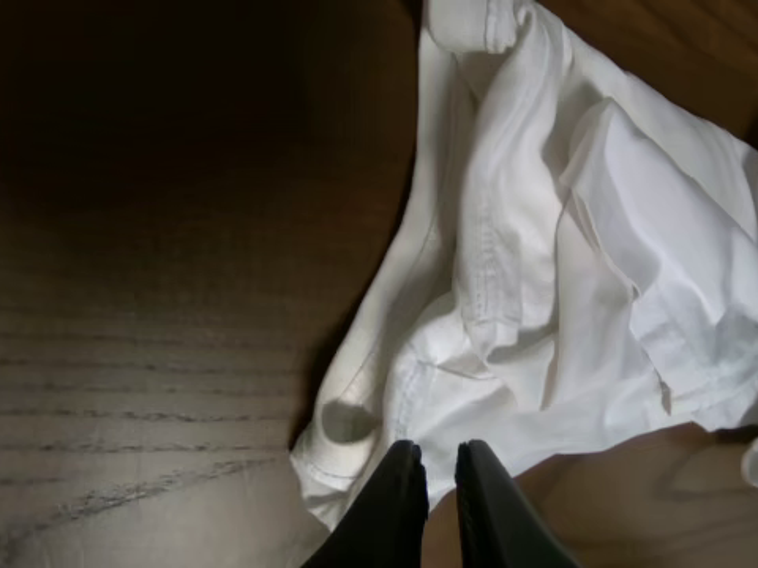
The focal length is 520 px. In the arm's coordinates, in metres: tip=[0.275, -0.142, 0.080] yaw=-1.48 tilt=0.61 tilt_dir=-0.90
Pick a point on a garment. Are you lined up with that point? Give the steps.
Garment: pixel (596, 251)
Where the gripper would land if lowered vertically: (302, 349)
Offset right in the image ≈ 0.101 m
Offset up in the image ≈ 0.033 m
Image right, in the arm's axes = (cos(yaw), sin(yaw)) = (cos(-1.48), sin(-1.48)) = (0.091, -0.996)
Image up, in the arm's axes = (-sin(yaw), cos(yaw)) = (0.996, 0.091)
Move = offset right × image right + offset up × image up = 0.101 × (0.091, -0.996) + 0.033 × (0.996, 0.091) = (0.042, -0.098) m
Target = tip + move = (0.275, -0.142) + (0.042, -0.098) = (0.317, -0.240) m
Distance to move = √(0.042² + (-0.098)²) = 0.107 m
Lined up (within 0.02 m)? 0.107 ≥ 0.02, so no
